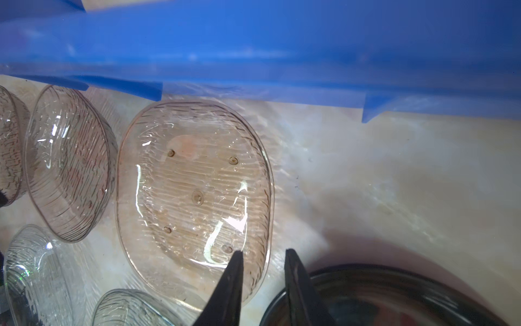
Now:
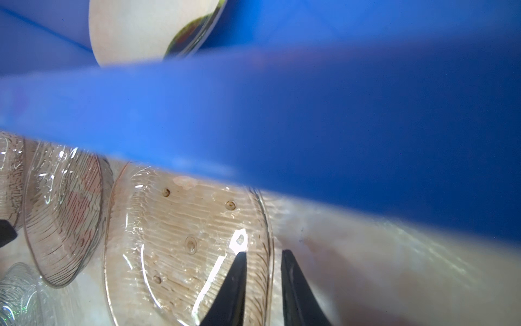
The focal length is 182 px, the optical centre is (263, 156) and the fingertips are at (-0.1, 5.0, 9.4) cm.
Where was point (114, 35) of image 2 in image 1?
out of view
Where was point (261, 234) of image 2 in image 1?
[262, 183]
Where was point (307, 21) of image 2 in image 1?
out of view
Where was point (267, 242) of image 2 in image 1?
[268, 188]
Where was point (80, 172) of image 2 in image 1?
[80, 138]
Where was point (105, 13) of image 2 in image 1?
out of view
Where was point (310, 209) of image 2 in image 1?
[304, 158]
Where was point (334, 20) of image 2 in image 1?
out of view
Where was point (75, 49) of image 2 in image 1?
[64, 9]
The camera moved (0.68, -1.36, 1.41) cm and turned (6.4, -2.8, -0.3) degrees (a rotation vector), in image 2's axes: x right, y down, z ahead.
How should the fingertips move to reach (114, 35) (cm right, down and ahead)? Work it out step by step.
Same point in image 1: out of view, so can't triangulate
Depth by eye ≈ 16.3 cm
Right of the camera ≈ -13.4 cm
Down from the camera ≈ -10.1 cm
From the fingertips = (right, down, depth) - fingertips = (-13.4, -10.1, 16.3) - (-0.1, 5.0, 9.4) = (-13.3, -15.1, 6.9) cm
Is that point where the fingertips would close? no
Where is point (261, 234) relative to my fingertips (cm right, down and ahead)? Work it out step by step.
Same point in image 1: (262, 183)
Lens distortion: small, but non-square pixels can throw off triangulation
Depth by eye ≈ 11.9 cm
Right of the camera ≈ -0.1 cm
Down from the camera ≈ 4.8 cm
From the fingertips = (right, down, depth) - fingertips = (-0.1, 4.8, 11.9) - (-0.1, 5.0, 9.4) = (0.0, -0.2, 2.5) cm
Is that point where the fingertips would close? no
